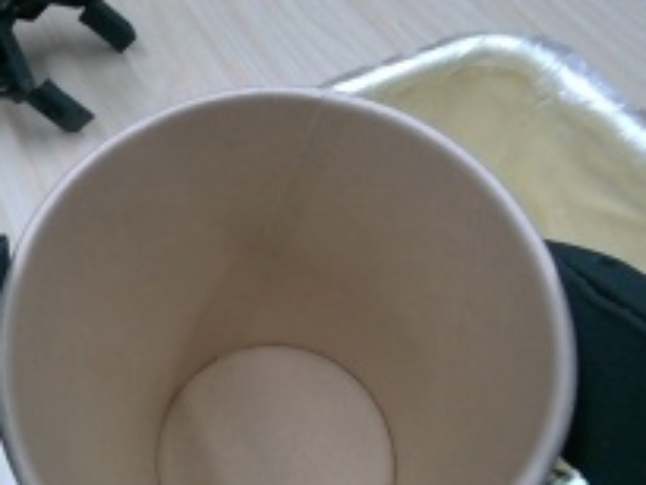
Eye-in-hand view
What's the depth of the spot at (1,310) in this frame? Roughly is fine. 8 cm.
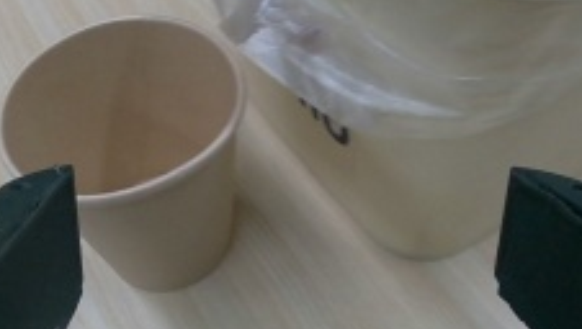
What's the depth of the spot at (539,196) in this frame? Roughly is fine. 9 cm.
